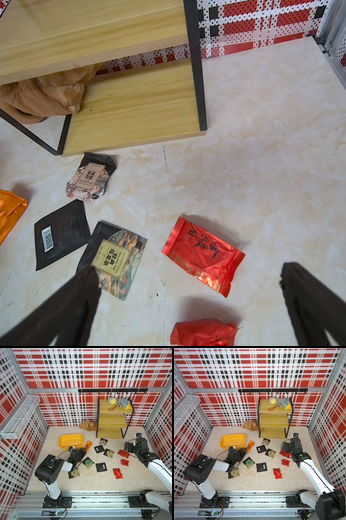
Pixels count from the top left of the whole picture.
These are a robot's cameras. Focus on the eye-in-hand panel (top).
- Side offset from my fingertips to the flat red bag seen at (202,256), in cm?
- 1.8 cm right.
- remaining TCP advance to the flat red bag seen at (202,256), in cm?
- 12.6 cm.
